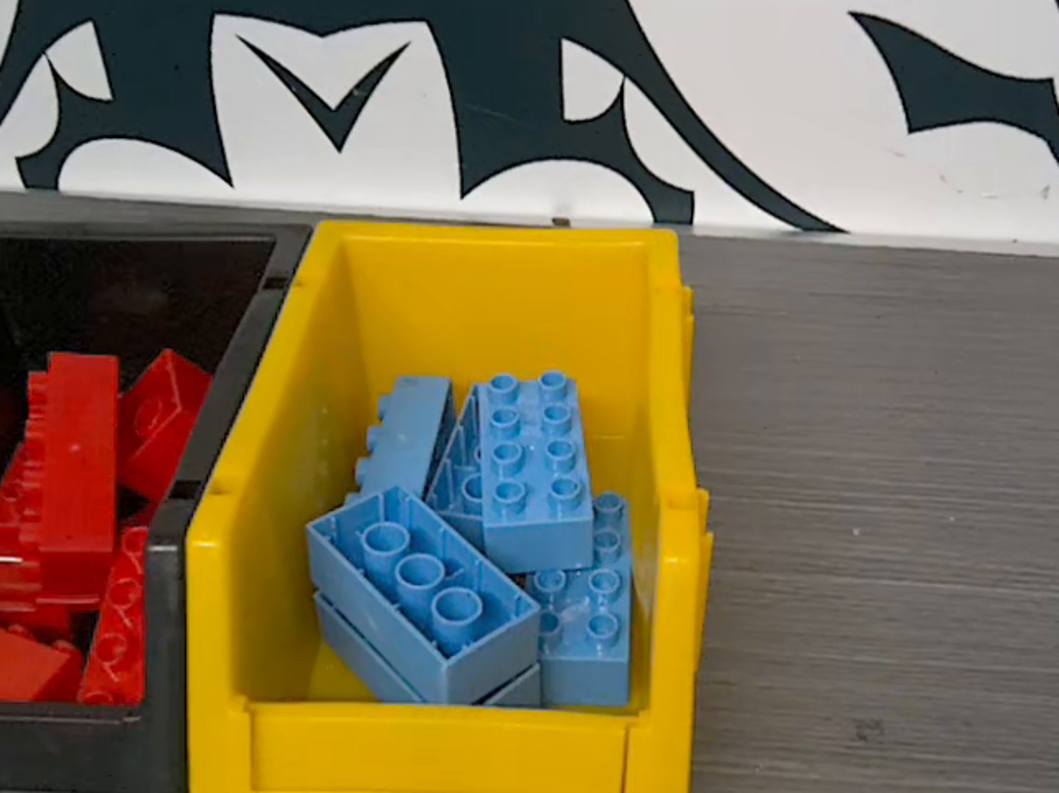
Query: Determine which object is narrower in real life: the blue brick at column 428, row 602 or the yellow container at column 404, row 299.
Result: The blue brick.
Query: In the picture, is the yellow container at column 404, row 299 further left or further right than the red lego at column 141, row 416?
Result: Right.
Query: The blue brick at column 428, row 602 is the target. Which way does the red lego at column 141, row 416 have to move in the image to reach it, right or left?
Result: Right.
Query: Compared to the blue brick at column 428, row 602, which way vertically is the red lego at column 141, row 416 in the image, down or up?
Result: Up.
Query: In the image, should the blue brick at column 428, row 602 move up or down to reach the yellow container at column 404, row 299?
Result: Up.
